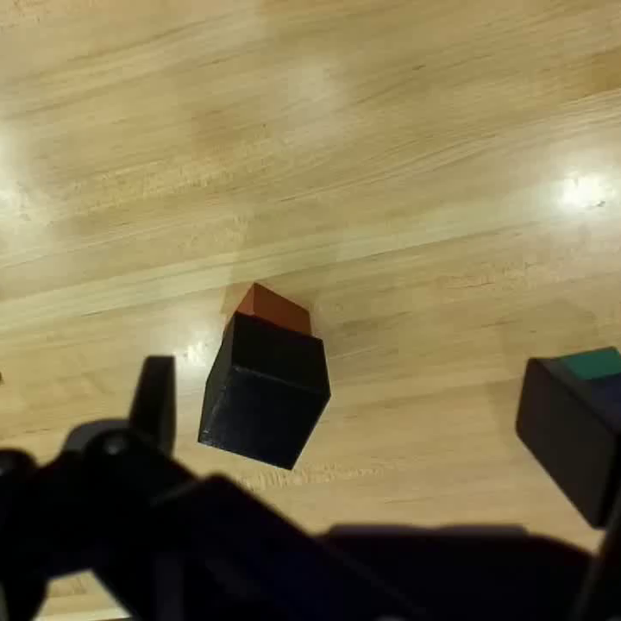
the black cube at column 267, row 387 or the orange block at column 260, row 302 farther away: the orange block
